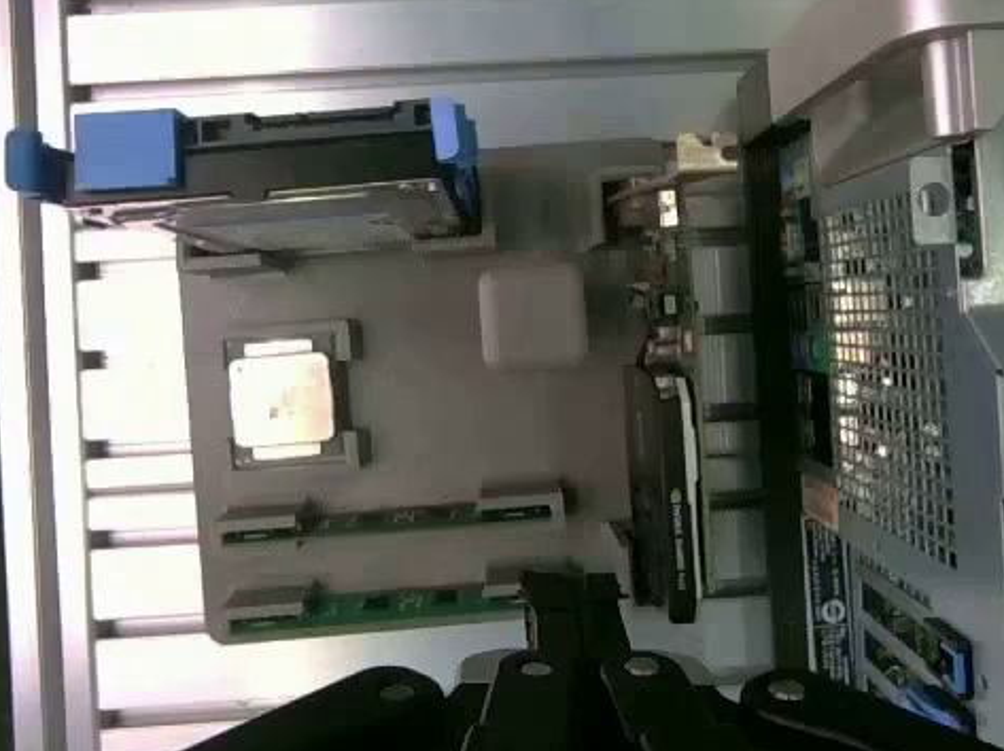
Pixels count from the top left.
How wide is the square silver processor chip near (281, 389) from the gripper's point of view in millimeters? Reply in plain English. About 43 mm.
